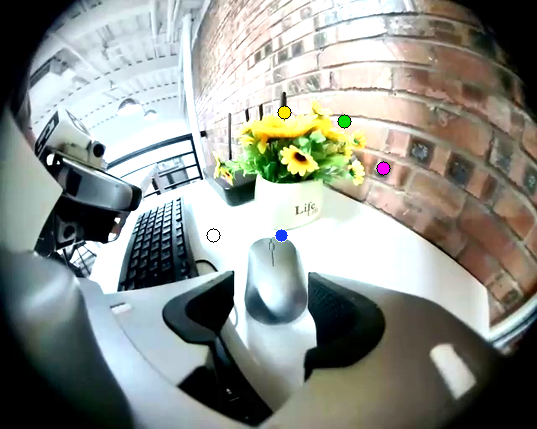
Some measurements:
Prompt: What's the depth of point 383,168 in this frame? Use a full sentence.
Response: The photo places point 383,168 at a depth of 19.2 cm.

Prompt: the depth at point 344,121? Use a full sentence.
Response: From the lens, point 344,121 is about 21.8 cm away.

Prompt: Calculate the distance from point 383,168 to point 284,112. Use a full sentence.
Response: A straight line from point 383,168 to point 284,112 would be 22.5 cm long.

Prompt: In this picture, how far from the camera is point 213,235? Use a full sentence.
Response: Along the camera's viewing axis, point 213,235 is 20.1 cm out.

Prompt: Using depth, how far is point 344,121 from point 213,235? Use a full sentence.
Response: In the real scene, point 344,121 and point 213,235 are separated by 35.2 cm, point to point.

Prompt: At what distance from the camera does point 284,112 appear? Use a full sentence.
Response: Along the camera's viewing axis, point 284,112 is 20.8 cm out.

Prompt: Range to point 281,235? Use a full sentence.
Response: The depth at point 281,235 is 19.5 cm.

